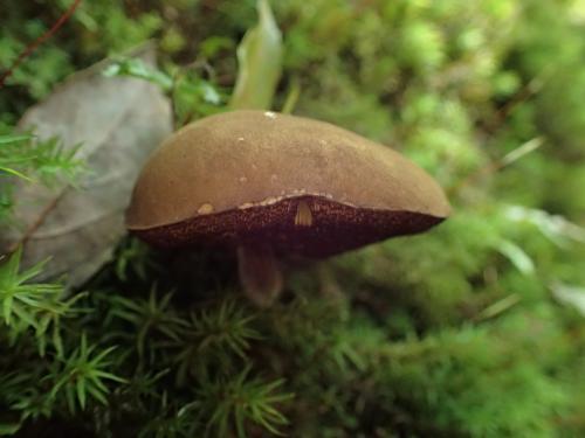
**Question:** How far does the mushroom at (279, 192) lie from the point of view of this shot?
**Answer:** 14.4 cm

**Question:** Compute the norm of the vector from the spot at (297, 314) to the mushroom stem at (259, 273).
**Answer:** 1.5 cm

**Question:** How far is the mushroom underside at (293, 227) from me, looking through this camera?
**Answer:** 16.3 cm

**Question:** How far from the mushroom at (279, 192) is the mushroom underside at (293, 227)?
**Answer:** 2.1 cm

**Question:** What is the distance between the spot at (356, 367) and the spot at (116, 181), measured point to point?
**Answer:** 8.0 cm

**Question:** How far off is the mushroom stem at (259, 273) from whoever took this picture?
**Answer:** 19.0 cm

**Question:** Distance of the spot at (116, 181) from the lens?
**Answer:** 18.4 cm

